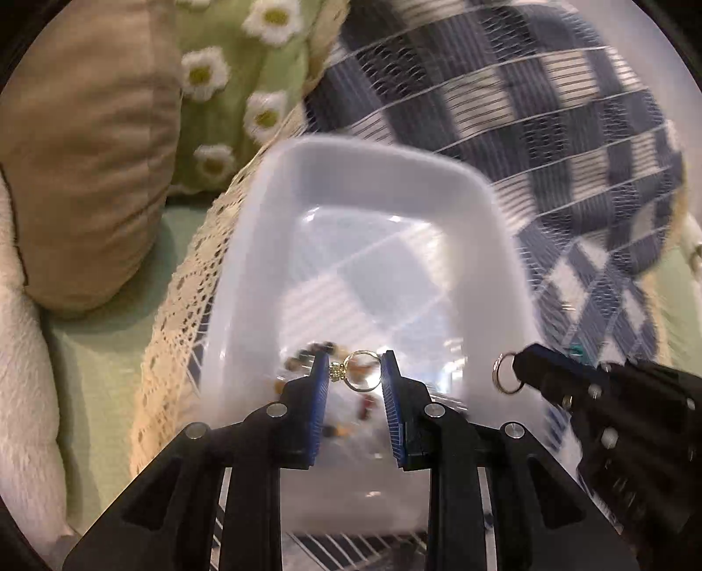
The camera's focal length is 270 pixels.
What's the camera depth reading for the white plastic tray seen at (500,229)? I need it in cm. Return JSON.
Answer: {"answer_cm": 20}
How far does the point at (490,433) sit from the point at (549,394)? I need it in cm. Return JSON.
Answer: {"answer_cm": 5}
